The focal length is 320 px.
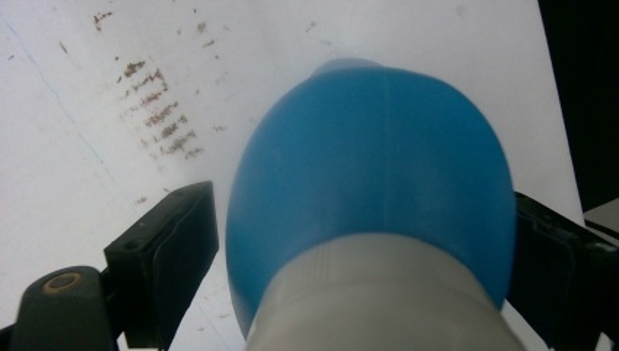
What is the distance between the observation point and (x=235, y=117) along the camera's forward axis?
21.3 cm

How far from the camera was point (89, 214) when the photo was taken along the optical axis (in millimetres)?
248

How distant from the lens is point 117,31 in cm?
20.1

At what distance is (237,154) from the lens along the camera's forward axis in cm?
22.1

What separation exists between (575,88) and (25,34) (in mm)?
444

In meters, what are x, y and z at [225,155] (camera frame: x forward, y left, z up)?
(0.222, 0.058, 0.014)

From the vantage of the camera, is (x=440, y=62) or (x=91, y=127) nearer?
(x=440, y=62)

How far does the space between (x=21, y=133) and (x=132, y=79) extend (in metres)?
0.101

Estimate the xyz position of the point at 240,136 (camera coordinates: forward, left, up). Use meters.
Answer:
(0.217, 0.047, 0.026)

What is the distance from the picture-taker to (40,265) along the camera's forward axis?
0.882 feet

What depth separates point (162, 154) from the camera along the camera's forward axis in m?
0.226

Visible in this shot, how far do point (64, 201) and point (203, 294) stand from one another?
132 millimetres

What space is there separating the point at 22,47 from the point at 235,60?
0.145m

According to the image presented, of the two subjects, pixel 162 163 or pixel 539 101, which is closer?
pixel 539 101

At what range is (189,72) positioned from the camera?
206mm

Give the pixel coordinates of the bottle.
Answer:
(373, 182)

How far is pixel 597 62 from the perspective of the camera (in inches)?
11.25

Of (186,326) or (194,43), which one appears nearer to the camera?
(194,43)
